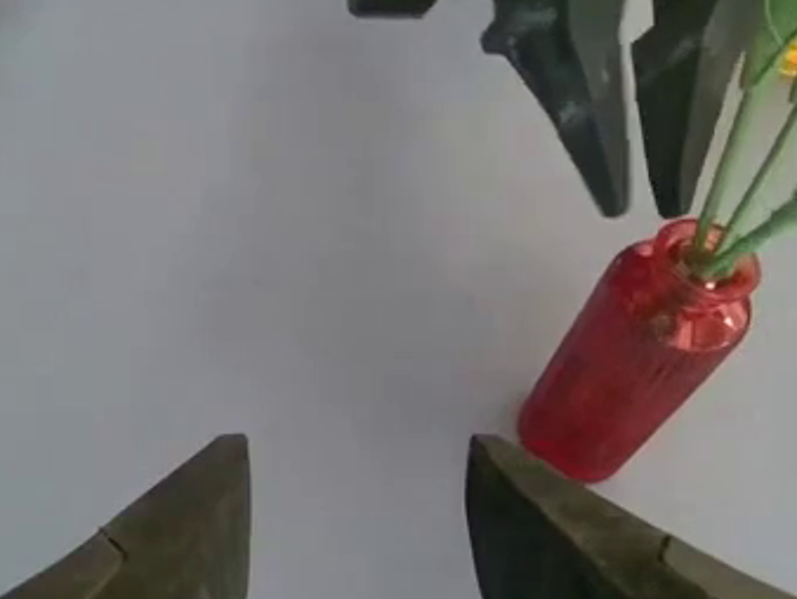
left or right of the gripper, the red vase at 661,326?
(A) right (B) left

(A)

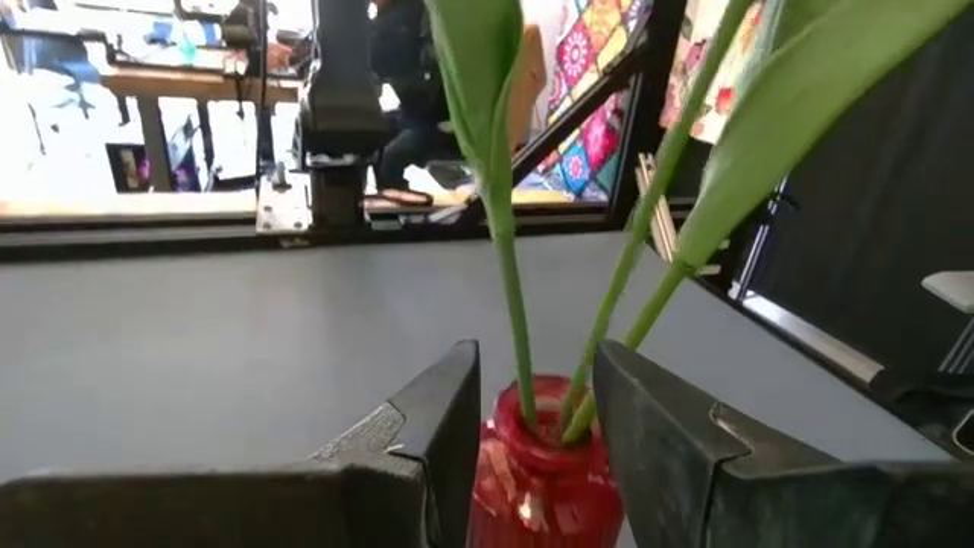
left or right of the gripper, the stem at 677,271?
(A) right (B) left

(A)

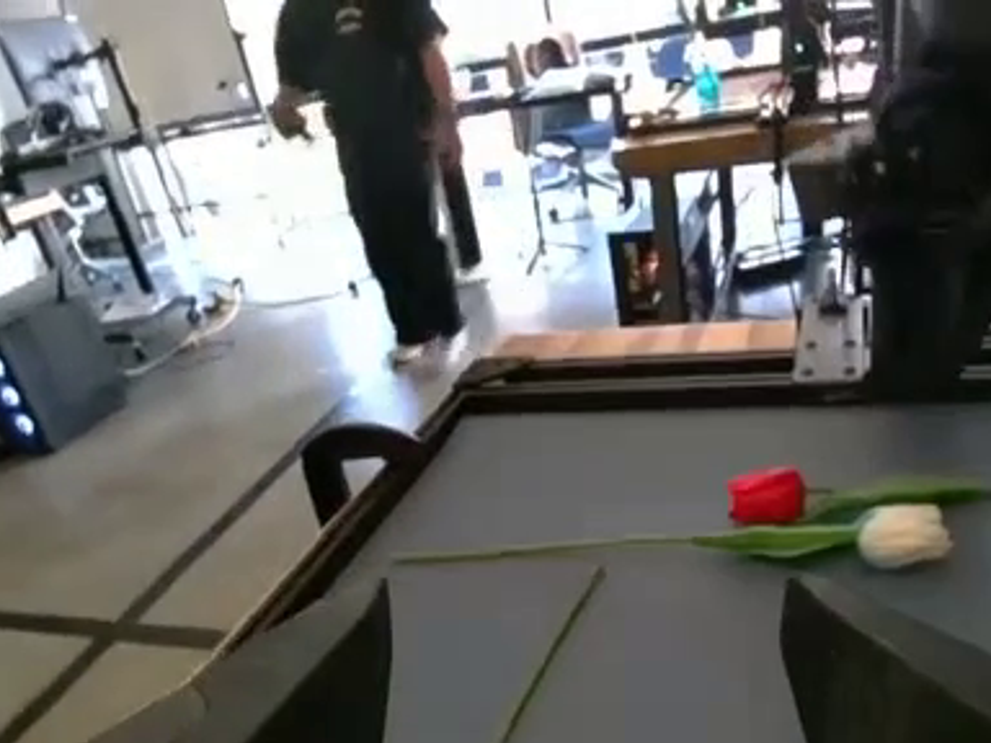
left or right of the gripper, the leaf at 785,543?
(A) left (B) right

(B)

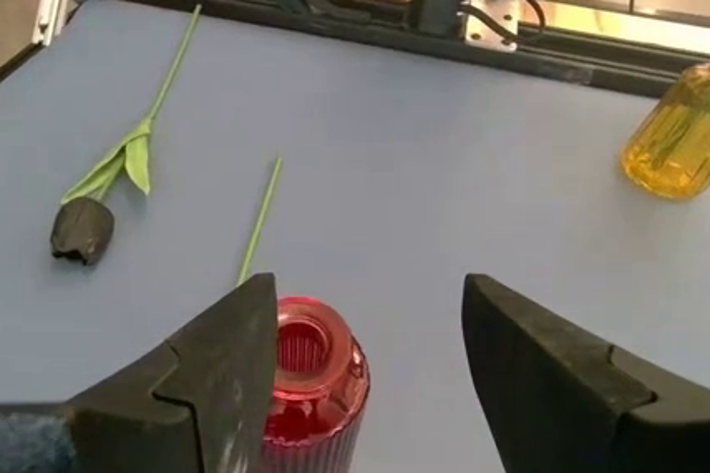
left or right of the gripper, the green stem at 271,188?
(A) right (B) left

(B)

